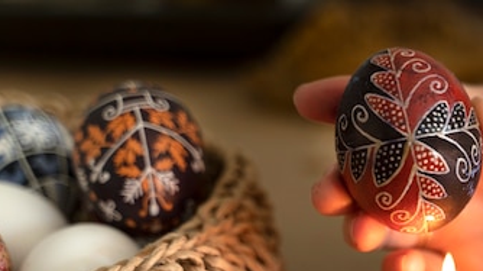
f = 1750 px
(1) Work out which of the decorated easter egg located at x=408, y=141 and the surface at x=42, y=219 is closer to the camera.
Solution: decorated easter egg located at x=408, y=141
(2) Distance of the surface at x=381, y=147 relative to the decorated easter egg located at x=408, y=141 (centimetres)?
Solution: 1.0
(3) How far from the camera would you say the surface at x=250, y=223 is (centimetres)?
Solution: 62.6
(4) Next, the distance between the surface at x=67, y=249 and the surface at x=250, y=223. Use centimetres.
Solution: 6.6
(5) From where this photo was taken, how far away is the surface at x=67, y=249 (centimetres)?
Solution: 60.1
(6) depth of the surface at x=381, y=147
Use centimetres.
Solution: 55.6
